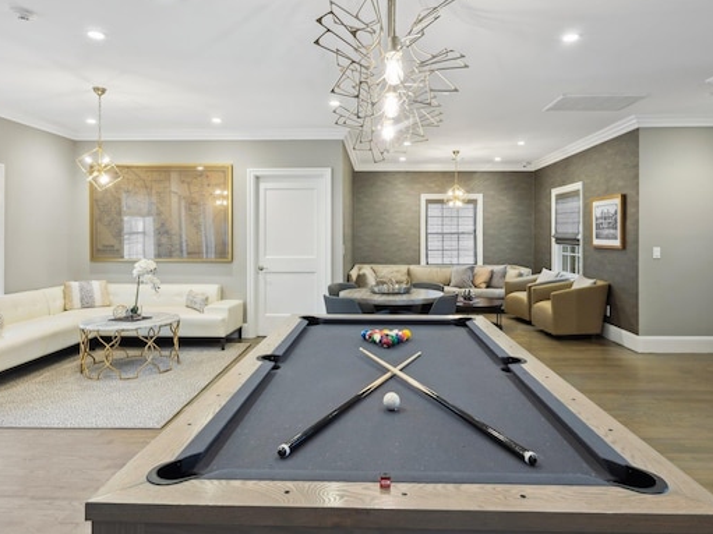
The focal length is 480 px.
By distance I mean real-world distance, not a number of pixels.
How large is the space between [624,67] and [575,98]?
78 centimetres

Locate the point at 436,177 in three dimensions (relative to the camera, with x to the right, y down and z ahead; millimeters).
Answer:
(1482, -1674, 9060)

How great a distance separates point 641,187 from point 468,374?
4.66 meters

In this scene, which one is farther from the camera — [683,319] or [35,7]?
[683,319]

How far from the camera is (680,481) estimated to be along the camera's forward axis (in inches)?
41.1

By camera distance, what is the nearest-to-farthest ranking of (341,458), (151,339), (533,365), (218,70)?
(341,458), (533,365), (218,70), (151,339)

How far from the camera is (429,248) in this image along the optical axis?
9180mm

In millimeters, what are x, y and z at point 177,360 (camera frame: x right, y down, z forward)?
(-1851, 968, 4913)

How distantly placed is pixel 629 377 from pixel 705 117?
10.1 feet

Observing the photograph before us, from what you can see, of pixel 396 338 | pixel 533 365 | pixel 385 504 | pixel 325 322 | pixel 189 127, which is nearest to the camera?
pixel 385 504

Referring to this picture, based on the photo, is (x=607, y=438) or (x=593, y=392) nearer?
(x=607, y=438)

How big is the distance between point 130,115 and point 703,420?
19.5 feet

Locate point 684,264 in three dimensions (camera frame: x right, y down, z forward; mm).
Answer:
(3653, -31, 5503)

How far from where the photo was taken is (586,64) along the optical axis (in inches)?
151

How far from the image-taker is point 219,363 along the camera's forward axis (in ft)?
16.1

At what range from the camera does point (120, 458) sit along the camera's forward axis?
2770 mm

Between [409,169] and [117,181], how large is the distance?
16.6 feet

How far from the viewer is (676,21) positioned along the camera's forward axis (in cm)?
308

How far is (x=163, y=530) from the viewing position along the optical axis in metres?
0.95

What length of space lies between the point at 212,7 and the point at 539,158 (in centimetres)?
675

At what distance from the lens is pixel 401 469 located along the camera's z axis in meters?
1.15

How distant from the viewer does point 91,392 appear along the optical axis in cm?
395

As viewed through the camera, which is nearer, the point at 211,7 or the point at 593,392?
the point at 211,7
